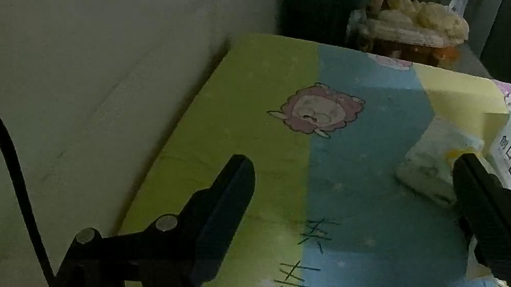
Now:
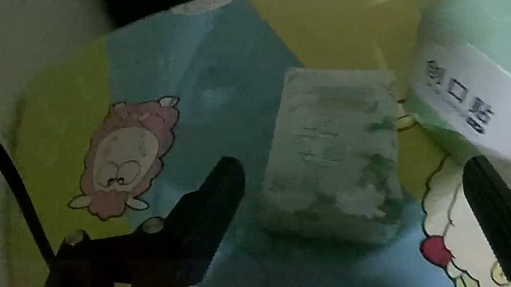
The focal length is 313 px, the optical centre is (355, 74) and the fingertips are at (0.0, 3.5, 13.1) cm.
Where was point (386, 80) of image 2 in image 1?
[480, 142]
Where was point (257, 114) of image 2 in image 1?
[407, 130]
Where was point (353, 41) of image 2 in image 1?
[470, 121]
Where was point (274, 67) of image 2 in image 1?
[423, 113]
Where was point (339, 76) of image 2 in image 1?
[458, 131]
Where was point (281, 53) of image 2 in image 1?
[429, 110]
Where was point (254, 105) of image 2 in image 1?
[407, 125]
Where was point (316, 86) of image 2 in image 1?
[449, 127]
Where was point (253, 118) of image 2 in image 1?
[404, 130]
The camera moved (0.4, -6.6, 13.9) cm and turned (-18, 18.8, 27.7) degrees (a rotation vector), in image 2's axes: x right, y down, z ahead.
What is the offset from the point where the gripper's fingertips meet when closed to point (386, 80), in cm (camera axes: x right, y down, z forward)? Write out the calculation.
In image 1: (480, 142)
Lens distortion: large, but it mostly cancels out here
With the camera's turn undone = (480, 142) rotated by (18, -18.8, -27.7) degrees = (367, 6)
Disparity in y = 6 - 80 = -74 px
Pixels from centre = 6 - 74 = -68 px
Depth = (focal length · move down - pixels from centre · move ahead) / disparity = (313 · (-6.6) - (-68) · 13.9) / (-74) = (-2065.8 - (-945.2)) / (-74) = -1120.6 / (-74) = 15.1 cm
Right of the camera = (x - centre x) · depth / focal length = (386 - 355) · 15.1 / 313 = 1.5 cm
Down from the camera = (y - centre y) · depth / focal length = (80 - 74) · 15.1 / 313 = 0.3 cm
From the fingertips = (right, down, depth) - fingertips = (1.5, 0.3, 15.1) - (0.0, 3.5, 13.1) = (1.5, -3.2, 2.0) cm
Between the fingers? no
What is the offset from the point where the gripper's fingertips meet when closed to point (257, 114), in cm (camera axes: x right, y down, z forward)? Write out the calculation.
In image 1: (407, 130)
Lens distortion: small
With the camera's turn undone = (407, 130) rotated by (18, -18.8, -27.7) degrees = (303, 28)
Disparity in y = 28 - 114 = -86 px
Pixels from centre = 28 - 74 = -46 px
Depth = (focal length · move down - pixels from centre · move ahead) / disparity = (313 · (-6.6) - (-46) · 13.9) / (-86) = (-2065.8 - (-639.4)) / (-86) = -1426.4 / (-86) = 16.6 cm
Right of the camera ≈ -5.5 cm
Down from the camera ≈ 2.2 cm
From the fingertips = (right, down, depth) - fingertips = (-5.5, 2.2, 16.6) - (0.0, 3.5, 13.1) = (-5.5, -1.3, 3.5) cm
Between the fingers? no
